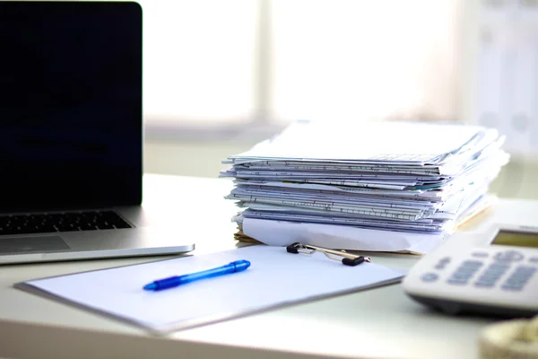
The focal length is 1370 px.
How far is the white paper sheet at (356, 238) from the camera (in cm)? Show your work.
Opposite edges: (241, 229), (437, 245)
True size across the line of sight ~ 21.4 cm
Apparent size = sqrt((437 - 241)**2 + (245 - 229)**2) = 197 px
Depth = focal length * true size / apparent size = 1370 * 21.4 / 197 = 148.8 cm
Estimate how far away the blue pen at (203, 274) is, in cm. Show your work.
Opposite edges: (143, 288), (250, 263)
True size across the line of sight ~ 10.7 cm
Apparent size = sqrt((250 - 143)**2 + (288 - 263)**2) = 110 px
Depth = focal length * true size / apparent size = 1370 * 10.7 / 110 = 133.3 cm
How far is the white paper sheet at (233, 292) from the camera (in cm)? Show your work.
Opposite edges: (20, 287), (400, 273)
True size across the line of sight ~ 36.5 cm
Apparent size = sqrt((400 - 20)**2 + (287 - 273)**2) = 380 px
Depth = focal length * true size / apparent size = 1370 * 36.5 / 380 = 131.6 cm
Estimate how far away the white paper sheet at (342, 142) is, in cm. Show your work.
Opposite edges: (230, 159), (483, 127)
True size across the line of sight ~ 29.7 cm
Apparent size = sqrt((483 - 230)**2 + (159 - 127)**2) = 255 px
Depth = focal length * true size / apparent size = 1370 * 29.7 / 255 = 159.6 cm
